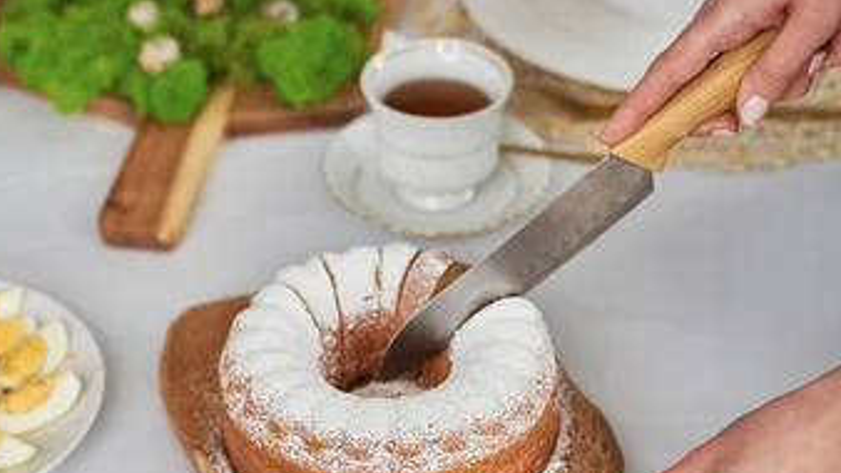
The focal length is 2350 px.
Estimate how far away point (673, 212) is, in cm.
148.2
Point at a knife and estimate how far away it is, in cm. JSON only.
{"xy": [573, 215], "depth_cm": 129.2}
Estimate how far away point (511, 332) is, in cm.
128.2
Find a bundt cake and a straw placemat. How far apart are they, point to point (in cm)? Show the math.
Bundt cake: pixel (384, 424), depth: about 123.8 cm
Straw placemat: pixel (785, 138), depth: about 152.6 cm
Difference in the image plane: about 32.4 cm
Depth difference = 152.6 - 123.8 = 28.8 cm
Total distance = sqrt(difference in the image plane^2 + depth difference^2) = sqrt(32.4^2 + 28.8^2) = 43.3 cm
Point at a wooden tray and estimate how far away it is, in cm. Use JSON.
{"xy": [227, 110], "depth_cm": 157.8}
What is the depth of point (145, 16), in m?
1.601
